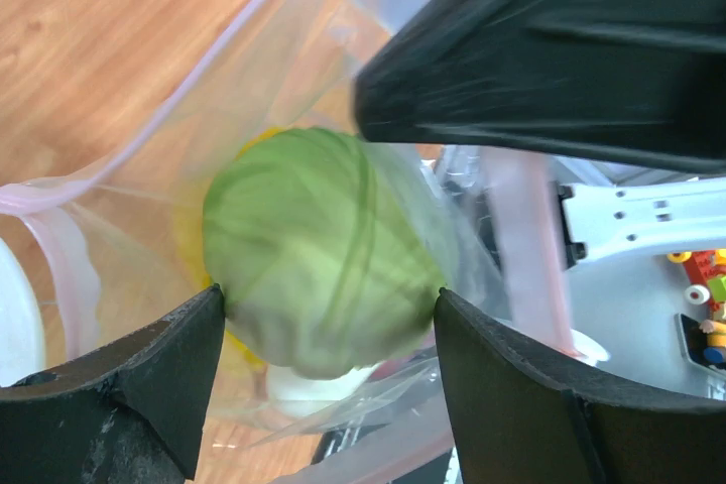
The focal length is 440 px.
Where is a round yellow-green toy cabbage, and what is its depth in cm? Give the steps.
Location: (322, 267)
Edge pixels: (246, 151), (373, 363)
Span in the image = sqrt((373 - 246)^2 + (363 - 151)^2) = 247 px
True span: about 8.0 cm
Depth = focal length * true span / span in the image = 440 * 8.0 / 247 = 14.3 cm
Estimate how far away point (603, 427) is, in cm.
5.8
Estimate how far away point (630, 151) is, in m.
0.09
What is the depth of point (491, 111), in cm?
8.6
